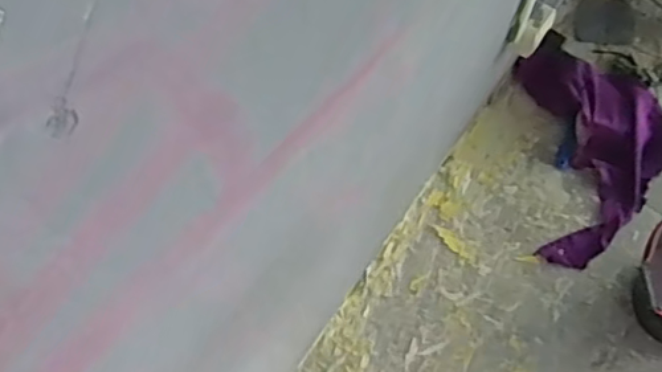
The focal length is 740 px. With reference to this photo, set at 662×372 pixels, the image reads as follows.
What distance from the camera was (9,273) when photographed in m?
0.41

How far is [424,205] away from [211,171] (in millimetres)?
1030

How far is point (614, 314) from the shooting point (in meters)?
1.45

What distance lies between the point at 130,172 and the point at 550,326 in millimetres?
1183

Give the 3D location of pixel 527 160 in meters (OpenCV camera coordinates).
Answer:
(0.423, -0.054, 1.558)

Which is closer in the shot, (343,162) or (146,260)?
(146,260)

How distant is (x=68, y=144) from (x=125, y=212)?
10.2 centimetres

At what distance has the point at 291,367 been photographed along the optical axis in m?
1.42

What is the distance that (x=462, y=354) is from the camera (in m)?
1.43

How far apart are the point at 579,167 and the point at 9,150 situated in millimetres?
1372

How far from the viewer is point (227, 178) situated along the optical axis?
0.58 m

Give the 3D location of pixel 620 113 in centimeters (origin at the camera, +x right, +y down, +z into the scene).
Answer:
(61.1, -15.4, 152.0)

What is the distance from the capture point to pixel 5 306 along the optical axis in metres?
0.42

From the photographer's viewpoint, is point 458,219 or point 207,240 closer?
point 207,240

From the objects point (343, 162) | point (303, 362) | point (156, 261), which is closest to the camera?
point (156, 261)

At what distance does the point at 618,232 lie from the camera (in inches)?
58.63

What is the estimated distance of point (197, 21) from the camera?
418mm

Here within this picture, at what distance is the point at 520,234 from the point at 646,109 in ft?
1.25

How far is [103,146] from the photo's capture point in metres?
0.41

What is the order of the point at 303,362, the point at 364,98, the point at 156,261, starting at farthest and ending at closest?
the point at 303,362
the point at 364,98
the point at 156,261

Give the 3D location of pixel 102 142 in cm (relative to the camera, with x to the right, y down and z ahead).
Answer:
(-12.3, -2.3, 40.7)

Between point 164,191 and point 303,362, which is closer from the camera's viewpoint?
point 164,191

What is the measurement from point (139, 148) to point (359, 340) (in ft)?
3.50
